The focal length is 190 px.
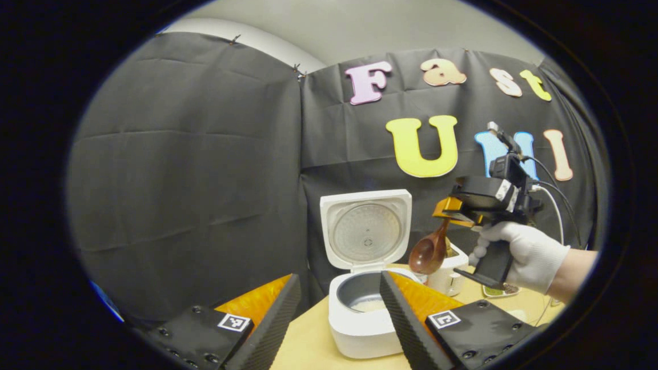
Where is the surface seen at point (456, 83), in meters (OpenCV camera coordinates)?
(0.688, -0.651, 0.665)

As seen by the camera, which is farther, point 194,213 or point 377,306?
point 194,213

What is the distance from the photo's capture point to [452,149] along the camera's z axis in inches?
27.81

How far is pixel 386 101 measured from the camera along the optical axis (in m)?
0.876

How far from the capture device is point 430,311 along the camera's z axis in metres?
0.067

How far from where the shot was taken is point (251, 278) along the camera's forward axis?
695 mm

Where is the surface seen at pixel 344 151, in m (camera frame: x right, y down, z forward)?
(0.085, -0.210, 0.986)

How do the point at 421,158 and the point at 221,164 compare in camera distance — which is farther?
the point at 421,158

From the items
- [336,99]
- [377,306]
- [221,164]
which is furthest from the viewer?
[336,99]

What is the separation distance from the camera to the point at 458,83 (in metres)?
0.660

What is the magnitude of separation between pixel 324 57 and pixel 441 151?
2728 mm

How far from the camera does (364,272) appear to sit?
486 millimetres

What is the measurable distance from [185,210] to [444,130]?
1.198 m

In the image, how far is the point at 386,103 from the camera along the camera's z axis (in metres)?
0.876

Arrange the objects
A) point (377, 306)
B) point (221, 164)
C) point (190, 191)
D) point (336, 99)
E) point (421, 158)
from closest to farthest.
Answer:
1. point (377, 306)
2. point (190, 191)
3. point (221, 164)
4. point (421, 158)
5. point (336, 99)

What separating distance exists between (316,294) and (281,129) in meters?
1.200

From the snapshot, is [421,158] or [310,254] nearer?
[421,158]

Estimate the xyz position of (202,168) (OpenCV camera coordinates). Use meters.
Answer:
(-0.513, -0.083, 0.607)

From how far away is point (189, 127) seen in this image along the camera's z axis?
550 millimetres

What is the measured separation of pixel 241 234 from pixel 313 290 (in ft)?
2.205

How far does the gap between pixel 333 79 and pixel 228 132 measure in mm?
799

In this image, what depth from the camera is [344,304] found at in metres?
0.345

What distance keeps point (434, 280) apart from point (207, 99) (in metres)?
1.222
